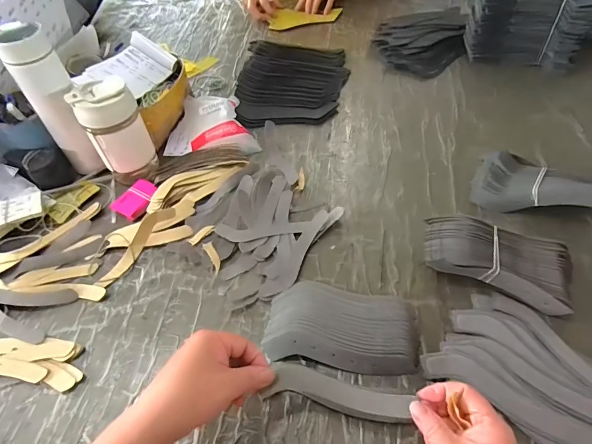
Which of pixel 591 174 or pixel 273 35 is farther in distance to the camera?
pixel 273 35

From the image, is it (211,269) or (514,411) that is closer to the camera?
(514,411)

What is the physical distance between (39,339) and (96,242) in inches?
5.41

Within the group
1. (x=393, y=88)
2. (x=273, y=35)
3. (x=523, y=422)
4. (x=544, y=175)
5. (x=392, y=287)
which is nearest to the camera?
(x=523, y=422)

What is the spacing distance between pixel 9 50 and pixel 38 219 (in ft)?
0.776

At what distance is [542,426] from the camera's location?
0.365 metres

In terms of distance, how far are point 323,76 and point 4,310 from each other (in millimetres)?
655

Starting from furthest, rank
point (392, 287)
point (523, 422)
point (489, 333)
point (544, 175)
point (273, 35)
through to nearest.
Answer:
point (273, 35) → point (544, 175) → point (392, 287) → point (489, 333) → point (523, 422)

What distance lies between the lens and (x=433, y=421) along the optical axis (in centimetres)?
32.0

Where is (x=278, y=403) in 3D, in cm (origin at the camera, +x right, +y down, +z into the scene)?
(-1.9, 19.5, 39.9)

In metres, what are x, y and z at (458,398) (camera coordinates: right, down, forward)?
(0.144, 0.156, 0.329)

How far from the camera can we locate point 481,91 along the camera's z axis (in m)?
0.743

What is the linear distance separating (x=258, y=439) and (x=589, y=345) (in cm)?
38.5

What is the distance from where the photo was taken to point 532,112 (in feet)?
2.272

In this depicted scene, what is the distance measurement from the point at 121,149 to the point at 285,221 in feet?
0.897

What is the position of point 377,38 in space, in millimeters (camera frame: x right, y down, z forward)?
(186, -416, 843)

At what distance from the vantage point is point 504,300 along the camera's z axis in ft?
1.465

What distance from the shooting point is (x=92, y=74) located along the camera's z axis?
634 millimetres

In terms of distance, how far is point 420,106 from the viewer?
71.4cm

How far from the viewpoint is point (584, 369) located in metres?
0.389

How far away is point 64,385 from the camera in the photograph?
0.416 metres

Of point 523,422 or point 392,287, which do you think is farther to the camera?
point 392,287

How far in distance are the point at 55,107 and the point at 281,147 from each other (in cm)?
34.5
